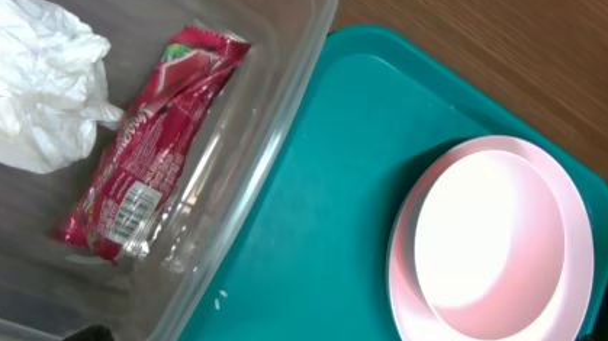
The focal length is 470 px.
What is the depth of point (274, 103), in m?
0.193
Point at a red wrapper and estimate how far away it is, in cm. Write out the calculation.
Pixel: (138, 170)
Edge pixels: (93, 248), (217, 35)
Size in pixels = √((217 - 93)² + (248 - 35)²) = 246 px
Physical size ≈ 13.1 cm
Depth = focal length · physical size / size in pixels = 470 · 13.1 / 246 = 25.0 cm
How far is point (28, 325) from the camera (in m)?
0.234
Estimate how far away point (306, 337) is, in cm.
29.7
